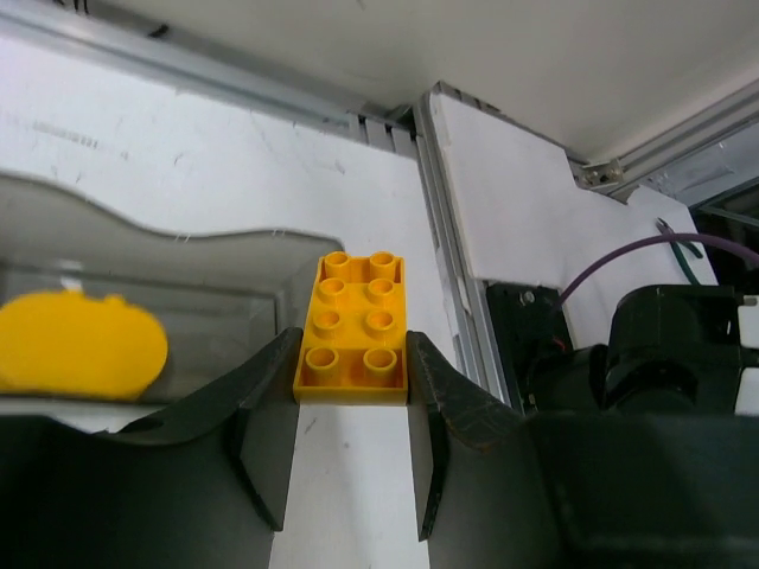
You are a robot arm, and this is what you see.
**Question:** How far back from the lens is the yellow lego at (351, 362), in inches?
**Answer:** 5.4 in.

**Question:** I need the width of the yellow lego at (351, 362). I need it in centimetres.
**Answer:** 3.1 cm.

